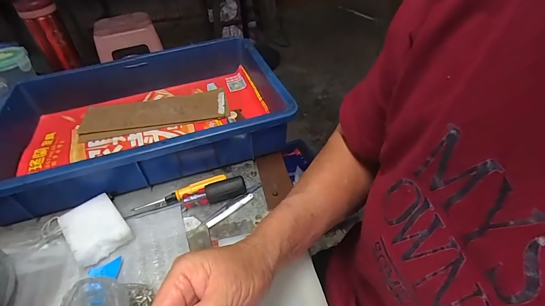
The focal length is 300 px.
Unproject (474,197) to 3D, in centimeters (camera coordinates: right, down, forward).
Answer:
(10.6, 2.3, 17.0)

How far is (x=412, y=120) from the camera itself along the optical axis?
20.3 cm

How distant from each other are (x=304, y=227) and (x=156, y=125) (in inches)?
13.14

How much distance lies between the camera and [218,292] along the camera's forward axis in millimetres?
198

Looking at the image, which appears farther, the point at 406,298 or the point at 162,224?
the point at 162,224

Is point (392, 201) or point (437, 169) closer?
point (437, 169)

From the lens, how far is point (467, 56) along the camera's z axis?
0.550 feet

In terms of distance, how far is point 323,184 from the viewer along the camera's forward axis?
11.87 inches

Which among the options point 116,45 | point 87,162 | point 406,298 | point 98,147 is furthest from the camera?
point 116,45

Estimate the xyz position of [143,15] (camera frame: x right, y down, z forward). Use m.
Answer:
(-0.677, -0.721, 1.534)

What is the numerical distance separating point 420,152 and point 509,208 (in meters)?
0.055

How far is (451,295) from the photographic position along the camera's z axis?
17.7 cm

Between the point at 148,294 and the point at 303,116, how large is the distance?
1.500m

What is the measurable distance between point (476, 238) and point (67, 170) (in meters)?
0.380

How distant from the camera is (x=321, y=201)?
11.58 inches

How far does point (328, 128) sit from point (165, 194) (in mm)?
1326

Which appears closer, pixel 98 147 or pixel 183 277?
pixel 183 277

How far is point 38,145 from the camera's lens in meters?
0.479

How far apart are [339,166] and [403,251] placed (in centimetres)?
11.8

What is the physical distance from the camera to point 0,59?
1.669 ft

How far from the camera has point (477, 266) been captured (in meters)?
0.165

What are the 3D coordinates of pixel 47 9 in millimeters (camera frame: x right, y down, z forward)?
(-378, -241, 479)

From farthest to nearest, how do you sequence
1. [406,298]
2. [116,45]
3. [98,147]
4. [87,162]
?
[116,45]
[98,147]
[87,162]
[406,298]
